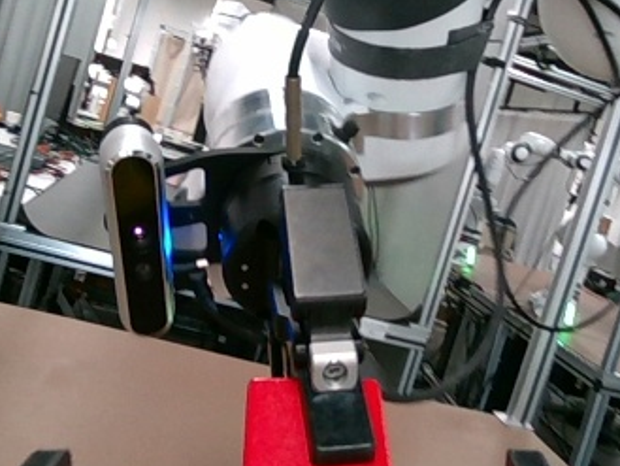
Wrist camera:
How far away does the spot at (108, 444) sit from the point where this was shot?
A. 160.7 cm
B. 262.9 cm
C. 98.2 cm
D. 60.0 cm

C

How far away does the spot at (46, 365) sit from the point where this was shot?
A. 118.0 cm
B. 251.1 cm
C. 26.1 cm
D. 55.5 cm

A

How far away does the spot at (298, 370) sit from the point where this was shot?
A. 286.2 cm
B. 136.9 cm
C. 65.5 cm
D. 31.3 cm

D

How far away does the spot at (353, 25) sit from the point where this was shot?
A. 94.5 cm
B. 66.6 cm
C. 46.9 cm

C

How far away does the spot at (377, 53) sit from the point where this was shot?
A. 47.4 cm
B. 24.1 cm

A

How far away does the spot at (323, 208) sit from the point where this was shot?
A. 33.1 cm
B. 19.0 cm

A

